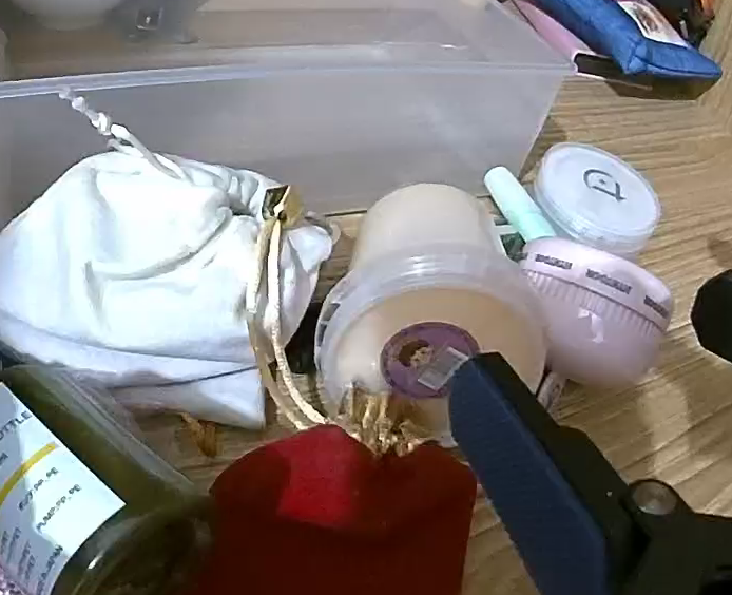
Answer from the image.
Which object lies further away from the lens, the red velvet pouch @ 341,538 or the spot at pixel 95,481?
Answer: The red velvet pouch @ 341,538
Between the white drawstring bag @ 151,274 and the dark green spray bottle @ 56,485, what's the distance, in cm?
Answer: 7.3 cm
Depth estimate for the dark green spray bottle @ 56,485, please. Give it in cm.
Answer: 10.3 cm
Depth reading at the spot at pixel 14,66, in cm?
Answer: 29.2 cm
